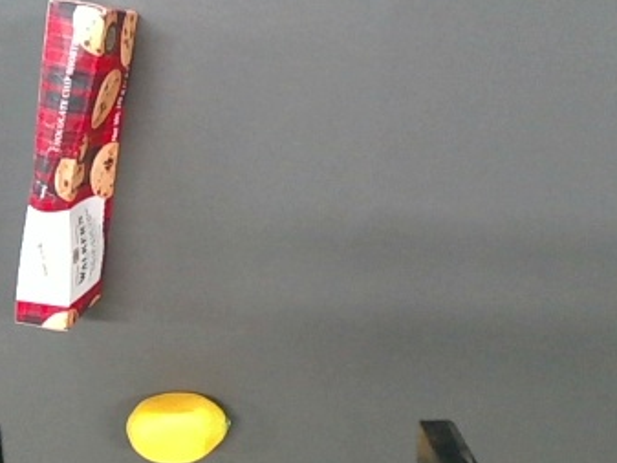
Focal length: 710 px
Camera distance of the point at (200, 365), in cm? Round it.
60 centimeters from the camera.
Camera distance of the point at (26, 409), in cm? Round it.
60 centimeters from the camera.
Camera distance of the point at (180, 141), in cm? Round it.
55 centimeters from the camera.
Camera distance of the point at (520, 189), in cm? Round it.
59 centimeters from the camera.
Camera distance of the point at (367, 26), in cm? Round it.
54 centimeters from the camera.
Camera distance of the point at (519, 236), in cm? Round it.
60 centimeters from the camera.
